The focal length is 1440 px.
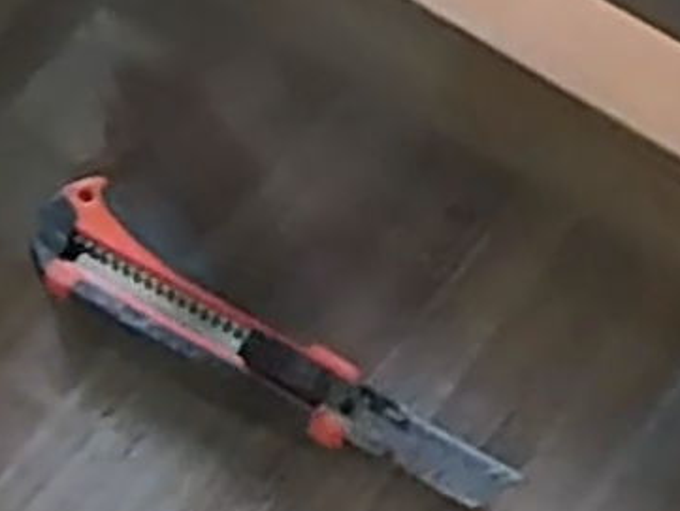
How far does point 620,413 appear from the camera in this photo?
496 mm

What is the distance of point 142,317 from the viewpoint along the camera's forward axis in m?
0.504

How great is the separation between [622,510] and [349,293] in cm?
12.5

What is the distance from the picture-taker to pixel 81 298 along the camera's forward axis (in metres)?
0.509

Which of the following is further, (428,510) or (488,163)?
(488,163)

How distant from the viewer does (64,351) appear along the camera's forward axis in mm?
517

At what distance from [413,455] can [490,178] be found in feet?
0.391

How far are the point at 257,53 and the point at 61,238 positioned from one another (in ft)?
0.359

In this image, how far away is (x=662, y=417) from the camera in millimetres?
494

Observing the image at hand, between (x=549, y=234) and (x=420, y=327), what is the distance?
0.199 ft

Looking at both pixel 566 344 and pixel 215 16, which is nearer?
pixel 566 344

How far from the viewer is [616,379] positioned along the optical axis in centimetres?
50.2

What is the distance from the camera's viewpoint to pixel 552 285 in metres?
0.523

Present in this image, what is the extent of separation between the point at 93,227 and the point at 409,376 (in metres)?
0.126

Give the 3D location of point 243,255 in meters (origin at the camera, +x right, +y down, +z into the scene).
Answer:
(-0.035, 0.000, 0.532)

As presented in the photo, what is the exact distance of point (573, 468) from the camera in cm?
48.8

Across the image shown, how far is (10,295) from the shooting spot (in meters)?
0.525

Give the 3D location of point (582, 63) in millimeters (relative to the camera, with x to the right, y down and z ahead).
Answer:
(82, -65, 485)

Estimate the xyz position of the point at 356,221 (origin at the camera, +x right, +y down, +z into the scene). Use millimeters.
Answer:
(6, -13, 539)

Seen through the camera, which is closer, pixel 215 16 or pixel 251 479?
pixel 251 479
